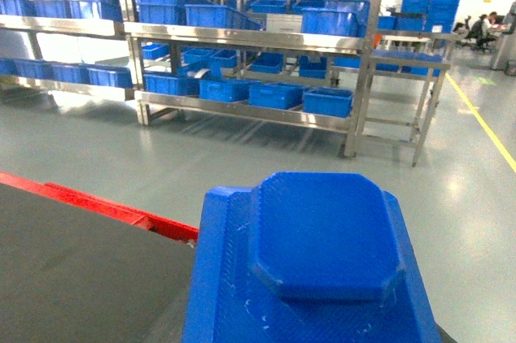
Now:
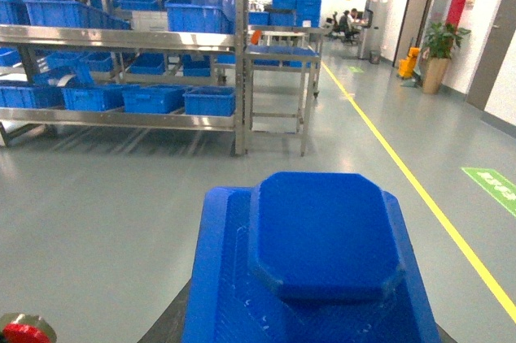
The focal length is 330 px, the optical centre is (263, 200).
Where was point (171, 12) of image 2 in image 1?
[306, 15]
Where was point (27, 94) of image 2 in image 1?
[173, 83]
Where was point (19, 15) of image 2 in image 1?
[179, 16]
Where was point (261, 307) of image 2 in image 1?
on the gripper
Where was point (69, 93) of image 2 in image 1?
[204, 85]
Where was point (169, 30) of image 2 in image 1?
[300, 32]
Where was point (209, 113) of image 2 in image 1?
[326, 112]
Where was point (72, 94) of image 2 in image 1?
[206, 85]
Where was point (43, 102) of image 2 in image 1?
[183, 90]
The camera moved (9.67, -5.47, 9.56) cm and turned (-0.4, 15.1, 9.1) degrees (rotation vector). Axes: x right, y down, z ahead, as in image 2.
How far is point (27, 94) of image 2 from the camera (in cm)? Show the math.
Match in image 1: (173, 83)
Lens distortion: small
Corrected for the turn = (173, 83) rotated by (0.4, -15.1, -9.1) degrees = (49, 91)
Disparity in x = 49 − 27 = 22 px
Pixels from centre = 49 − 263 = -214 px
Depth = (focal length × move right − pixels from centre × move ahead) ÷ disparity = (330 × 9.67 − (-214) × 9.56) ÷ 22 = (3191.1 − (-2045.84)) ÷ 22 = 5236.94 ÷ 22 = 238.0 cm
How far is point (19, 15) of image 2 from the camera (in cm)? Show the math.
Match in image 1: (179, 16)
Lens distortion: small
Corrected for the turn = (179, 16) rotated by (0.4, -15.1, -9.1) degrees = (43, 15)
Disparity in x = 43 − 19 = 24 px
Pixels from centre = 43 − 263 = -220 px
Depth = (focal length × move right − pixels from centre × move ahead) ÷ disparity = (330 × 9.67 − (-220) × 9.56) ÷ 24 = (3191.1 − (-2103.2)) ÷ 24 = 5294.3 ÷ 24 = 220.6 cm
